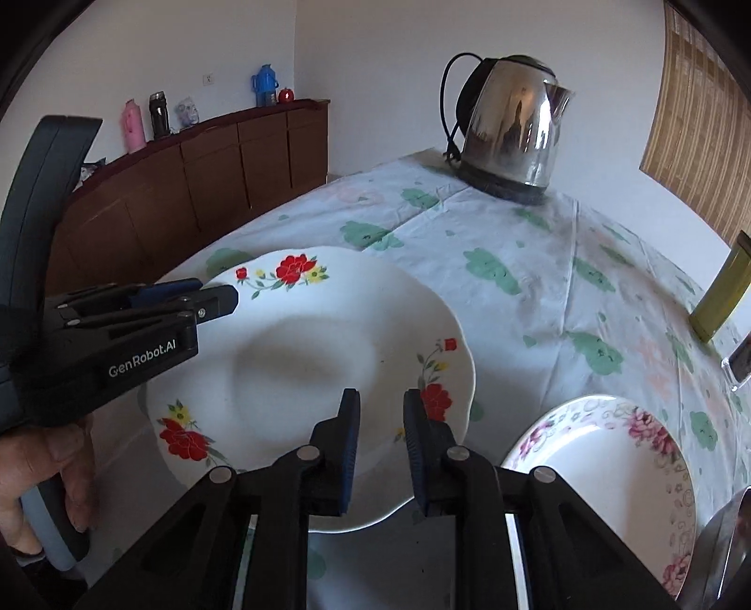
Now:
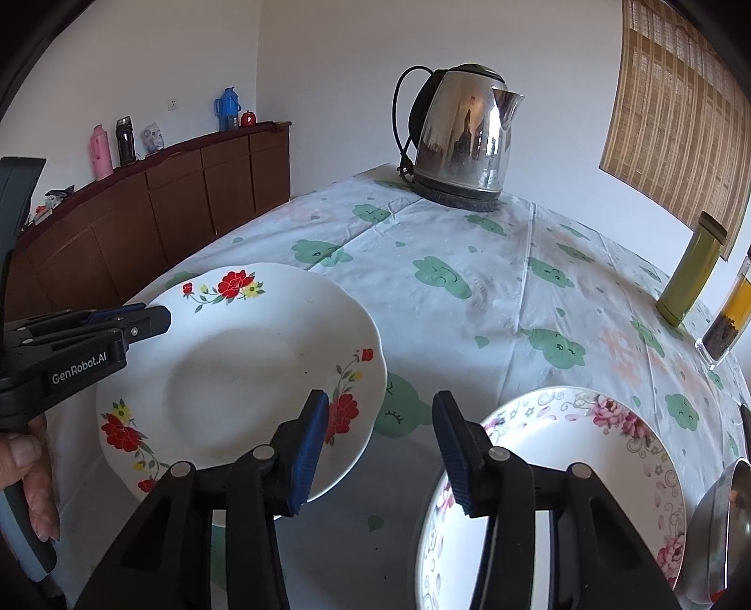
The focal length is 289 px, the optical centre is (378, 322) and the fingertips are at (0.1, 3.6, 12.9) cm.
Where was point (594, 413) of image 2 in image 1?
[631, 424]
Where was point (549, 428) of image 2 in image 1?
[590, 434]
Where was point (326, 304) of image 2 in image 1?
[399, 292]
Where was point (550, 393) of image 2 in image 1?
[596, 400]
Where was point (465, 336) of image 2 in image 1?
[514, 335]
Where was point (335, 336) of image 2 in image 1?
[411, 324]
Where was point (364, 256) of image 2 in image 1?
[415, 243]
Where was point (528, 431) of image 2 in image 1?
[572, 436]
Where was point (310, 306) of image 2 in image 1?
[381, 293]
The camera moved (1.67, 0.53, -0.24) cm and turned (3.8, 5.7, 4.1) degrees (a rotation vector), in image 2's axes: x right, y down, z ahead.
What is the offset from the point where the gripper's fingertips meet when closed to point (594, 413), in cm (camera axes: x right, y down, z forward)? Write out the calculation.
In image 1: (631, 424)
Lens distortion: too large to triangulate
Estimated depth ≈ 12.8 cm
Right of the camera ≈ 12.7 cm
Down from the camera ≈ 5.3 cm
From the fingertips = (right, down, depth) − fingertips = (12.7, 5.3, 12.8) − (0.1, 3.6, 12.9) = (12.6, 1.7, -0.1) cm
Between the fingers? no
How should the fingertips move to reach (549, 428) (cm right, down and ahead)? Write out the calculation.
In image 1: (590, 434)
Lens distortion: too large to triangulate
Estimated depth ≈ 13.3 cm
Right of the camera ≈ 9.6 cm
Down from the camera ≈ 5.9 cm
From the fingertips = (right, down, depth) − fingertips = (9.6, 5.9, 13.3) − (0.1, 3.6, 12.9) = (9.5, 2.3, 0.4) cm
Between the fingers? no
